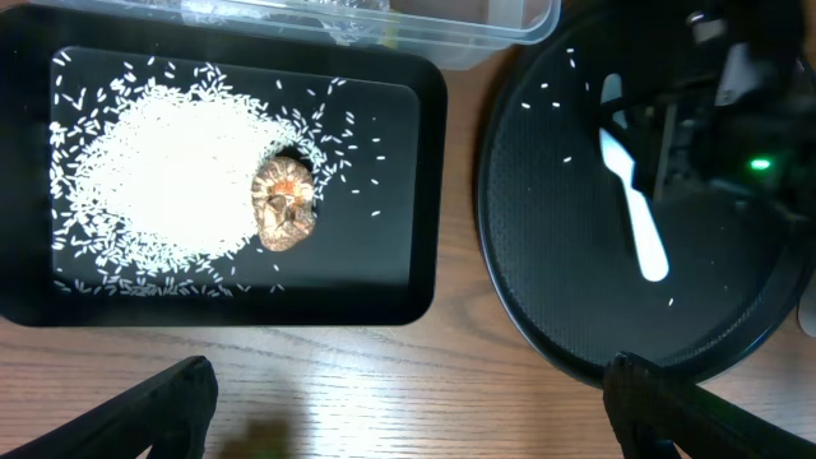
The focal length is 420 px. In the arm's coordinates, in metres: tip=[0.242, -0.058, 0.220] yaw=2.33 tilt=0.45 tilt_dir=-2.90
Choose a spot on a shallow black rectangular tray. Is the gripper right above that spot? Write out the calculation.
Shallow black rectangular tray: at (358, 272)
Where the gripper would land: (341, 252)
Gap right in the image ≈ 0.014 m
Gap up in the image ≈ -0.016 m
Image right, in the arm's axes = (cos(yaw), sin(yaw)) = (cos(2.33), sin(2.33)) = (-0.688, 0.725)
Image up, in the arm's axes = (-sin(yaw), cos(yaw)) = (-0.725, -0.688)
Move = gap right × image right + gap up × image up = 0.014 × (-0.688, 0.725) + (-0.016) × (-0.725, -0.688) = (0.002, 0.021) m
Goal = tip + move = (0.242, -0.058) + (0.002, 0.021) = (0.244, -0.037) m
Distance to move = √(0.002² + 0.021²) = 0.021 m
Lined up (within 0.02 m)? 0.021 ≥ 0.02, so no
